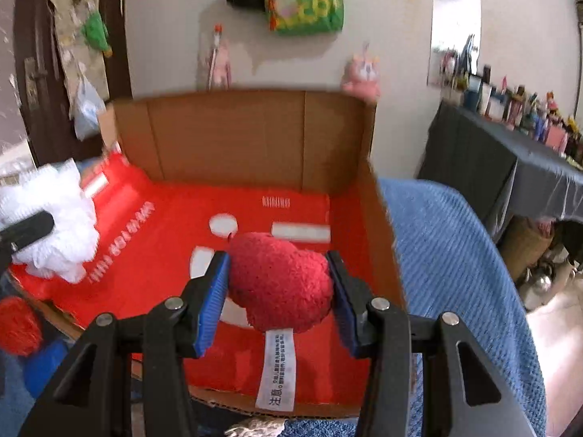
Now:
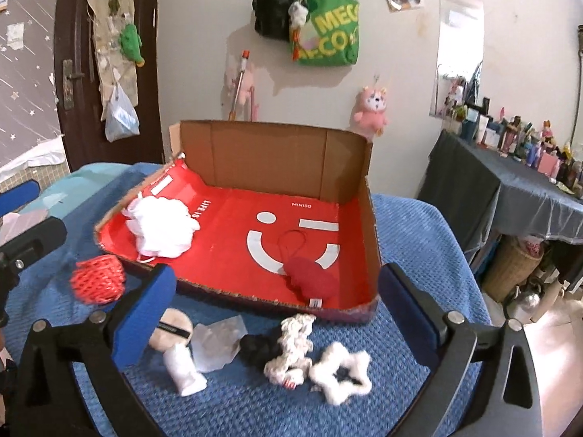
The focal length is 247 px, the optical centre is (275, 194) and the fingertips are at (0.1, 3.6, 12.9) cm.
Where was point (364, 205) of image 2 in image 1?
[367, 195]
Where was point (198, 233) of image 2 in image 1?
[126, 251]
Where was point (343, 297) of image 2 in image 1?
[337, 363]
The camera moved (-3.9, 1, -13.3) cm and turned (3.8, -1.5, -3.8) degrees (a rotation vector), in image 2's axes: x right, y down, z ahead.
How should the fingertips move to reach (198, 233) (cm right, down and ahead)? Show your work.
In image 1: (126, 251)
Lens distortion: too large to triangulate
Depth by eye ≈ 35.9 cm
Right of the camera ≈ -11.8 cm
Down from the camera ≈ 6.0 cm
Offset = (right, down, depth) − fingertips = (-11.8, 6.0, 35.9) − (0.1, 3.6, 12.9) = (-11.9, 2.4, 23.0) cm
Between the fingers? no
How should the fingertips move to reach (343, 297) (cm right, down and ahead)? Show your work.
In image 1: (337, 363)
Lens distortion: too large to triangulate
Depth by eye ≈ 25.9 cm
Right of the camera ≈ 7.7 cm
Down from the camera ≈ 11.9 cm
Offset = (right, down, depth) − fingertips = (7.7, 11.9, 25.9) − (0.1, 3.6, 12.9) = (7.6, 8.3, 13.0) cm
Between the fingers? no
